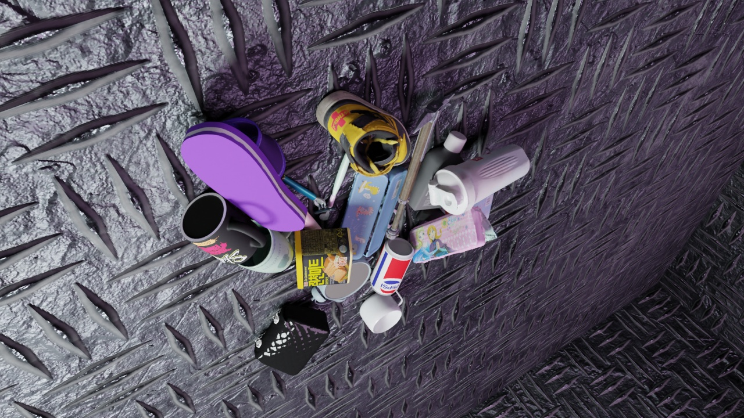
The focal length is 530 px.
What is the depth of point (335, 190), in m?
0.964
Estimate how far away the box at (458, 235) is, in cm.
114.7
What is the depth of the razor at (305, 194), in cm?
93.5
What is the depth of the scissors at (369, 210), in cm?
110.0
